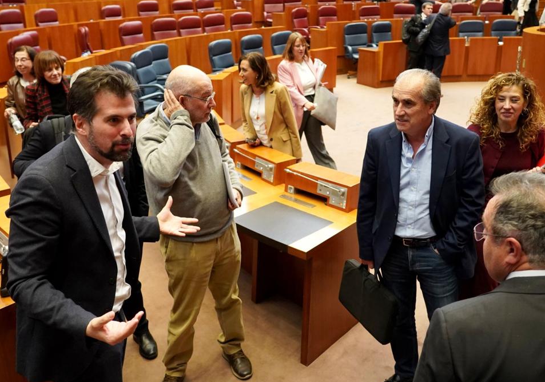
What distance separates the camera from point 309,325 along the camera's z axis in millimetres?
2619

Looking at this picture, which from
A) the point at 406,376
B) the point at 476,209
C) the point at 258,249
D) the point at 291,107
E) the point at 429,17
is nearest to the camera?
the point at 476,209

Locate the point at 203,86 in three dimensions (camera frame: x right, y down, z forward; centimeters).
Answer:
(-27, -41, 201)

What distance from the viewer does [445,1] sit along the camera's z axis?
38.7 feet

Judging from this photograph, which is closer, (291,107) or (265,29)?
(291,107)

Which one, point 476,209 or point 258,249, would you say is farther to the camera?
point 258,249

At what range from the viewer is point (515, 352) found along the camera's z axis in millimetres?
1056

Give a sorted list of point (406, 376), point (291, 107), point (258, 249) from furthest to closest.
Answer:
point (291, 107) → point (258, 249) → point (406, 376)

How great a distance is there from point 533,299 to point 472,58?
28.9 ft

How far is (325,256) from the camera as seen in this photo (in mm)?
2579

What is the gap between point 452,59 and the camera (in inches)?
353

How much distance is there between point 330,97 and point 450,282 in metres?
2.84

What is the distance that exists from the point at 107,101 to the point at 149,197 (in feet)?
2.68

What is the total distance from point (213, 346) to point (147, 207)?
848 mm

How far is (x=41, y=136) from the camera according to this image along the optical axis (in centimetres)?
260

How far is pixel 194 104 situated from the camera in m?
2.02

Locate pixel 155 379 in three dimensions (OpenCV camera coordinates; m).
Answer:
(-0.58, 0.94, 2.56)

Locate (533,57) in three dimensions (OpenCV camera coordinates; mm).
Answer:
(2889, -1473, 5676)

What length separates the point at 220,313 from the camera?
2534 mm

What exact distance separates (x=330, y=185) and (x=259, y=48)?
4.89 m

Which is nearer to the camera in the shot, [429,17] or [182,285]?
[182,285]

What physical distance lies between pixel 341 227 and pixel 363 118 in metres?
4.62

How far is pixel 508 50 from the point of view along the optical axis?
29.2 ft
